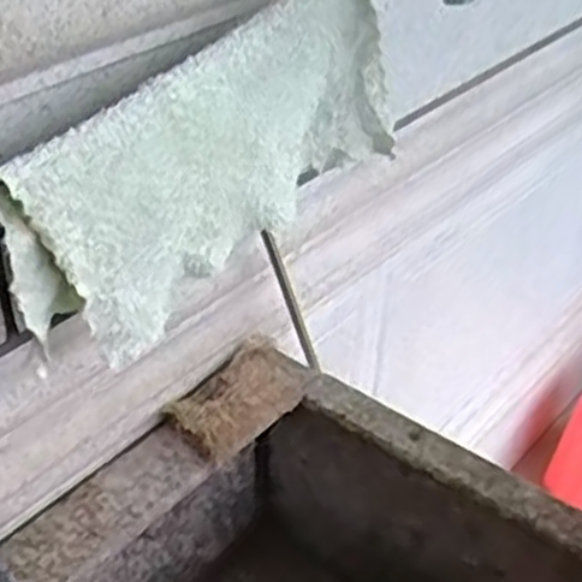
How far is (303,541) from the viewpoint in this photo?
87.2 centimetres

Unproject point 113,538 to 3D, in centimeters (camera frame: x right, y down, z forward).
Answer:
(-12.3, 17.1, 63.4)

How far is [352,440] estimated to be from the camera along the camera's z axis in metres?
0.741

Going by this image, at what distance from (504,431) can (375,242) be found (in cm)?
70.9

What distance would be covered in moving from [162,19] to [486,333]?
2.937 feet

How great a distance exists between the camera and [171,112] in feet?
1.645

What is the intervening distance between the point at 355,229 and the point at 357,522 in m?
0.259

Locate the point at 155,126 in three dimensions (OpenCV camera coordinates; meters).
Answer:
(-0.072, -0.087, 0.497)

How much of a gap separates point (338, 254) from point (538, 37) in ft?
1.215

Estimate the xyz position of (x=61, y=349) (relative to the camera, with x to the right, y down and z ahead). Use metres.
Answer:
(-0.147, 0.038, 0.593)

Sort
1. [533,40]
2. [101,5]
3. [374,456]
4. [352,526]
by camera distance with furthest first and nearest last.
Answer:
[533,40] > [352,526] > [374,456] > [101,5]

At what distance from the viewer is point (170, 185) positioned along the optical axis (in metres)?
0.524

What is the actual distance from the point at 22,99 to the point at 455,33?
0.476 metres

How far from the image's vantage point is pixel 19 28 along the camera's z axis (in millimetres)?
457

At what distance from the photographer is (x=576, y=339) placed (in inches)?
63.18

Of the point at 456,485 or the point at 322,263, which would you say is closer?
the point at 456,485

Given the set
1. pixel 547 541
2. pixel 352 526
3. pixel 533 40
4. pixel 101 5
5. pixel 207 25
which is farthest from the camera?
pixel 533 40

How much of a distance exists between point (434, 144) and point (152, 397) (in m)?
0.364

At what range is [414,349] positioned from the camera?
40.31 inches

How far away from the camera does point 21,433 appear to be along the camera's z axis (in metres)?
0.590

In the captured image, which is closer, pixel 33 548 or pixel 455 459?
pixel 33 548

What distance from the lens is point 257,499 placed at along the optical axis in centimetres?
88.4
